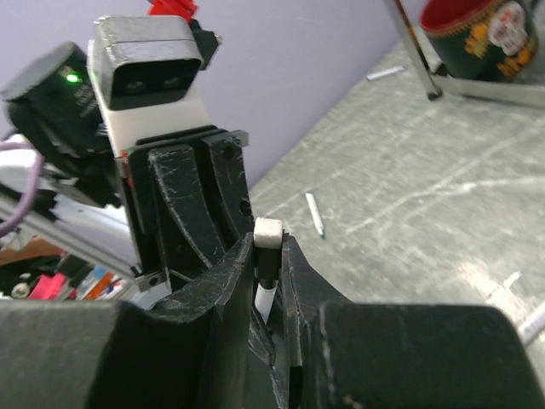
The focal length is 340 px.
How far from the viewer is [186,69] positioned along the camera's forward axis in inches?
6.22

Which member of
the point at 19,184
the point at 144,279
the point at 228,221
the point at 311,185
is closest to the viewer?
the point at 228,221

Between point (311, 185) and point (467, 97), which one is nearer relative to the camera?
point (467, 97)

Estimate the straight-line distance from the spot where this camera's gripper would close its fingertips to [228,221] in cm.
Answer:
4.4

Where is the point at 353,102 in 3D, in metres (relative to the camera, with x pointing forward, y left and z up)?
(0.678, -0.152, 0.203)

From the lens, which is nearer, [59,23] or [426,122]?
[426,122]

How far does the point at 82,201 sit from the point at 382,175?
392 mm

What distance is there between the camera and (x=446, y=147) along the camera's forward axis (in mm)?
451

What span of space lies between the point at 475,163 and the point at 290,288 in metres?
0.405

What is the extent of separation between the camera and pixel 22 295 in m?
1.135

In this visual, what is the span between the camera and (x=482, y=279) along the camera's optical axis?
0.325 metres

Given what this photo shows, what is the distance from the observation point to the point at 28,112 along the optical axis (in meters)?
0.194

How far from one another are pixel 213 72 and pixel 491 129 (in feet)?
1.593

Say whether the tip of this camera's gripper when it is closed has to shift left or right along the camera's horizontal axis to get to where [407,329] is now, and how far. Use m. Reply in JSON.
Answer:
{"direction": "right", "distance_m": 0.018}

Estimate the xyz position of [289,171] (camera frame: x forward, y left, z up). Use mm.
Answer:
(685, -22, 64)

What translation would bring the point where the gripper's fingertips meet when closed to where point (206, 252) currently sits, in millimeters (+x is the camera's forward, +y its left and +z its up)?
(26, 33, -8)

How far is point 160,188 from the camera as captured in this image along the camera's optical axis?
16.8 cm

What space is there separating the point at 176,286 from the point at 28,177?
276 mm

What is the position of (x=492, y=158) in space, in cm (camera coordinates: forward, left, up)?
(39.6, -25.5, 5.3)

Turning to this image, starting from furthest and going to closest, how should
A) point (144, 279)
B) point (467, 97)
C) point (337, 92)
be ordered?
1. point (337, 92)
2. point (467, 97)
3. point (144, 279)

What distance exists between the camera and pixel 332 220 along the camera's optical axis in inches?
20.36

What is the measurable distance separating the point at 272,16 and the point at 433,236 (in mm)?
505

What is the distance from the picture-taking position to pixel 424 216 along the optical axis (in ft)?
1.351

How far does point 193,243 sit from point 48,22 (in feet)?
1.919

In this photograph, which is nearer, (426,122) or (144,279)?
(144,279)

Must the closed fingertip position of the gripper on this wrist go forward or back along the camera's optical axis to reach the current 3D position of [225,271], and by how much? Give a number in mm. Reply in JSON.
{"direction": "back", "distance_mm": 49}

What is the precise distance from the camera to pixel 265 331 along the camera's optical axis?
17.2cm
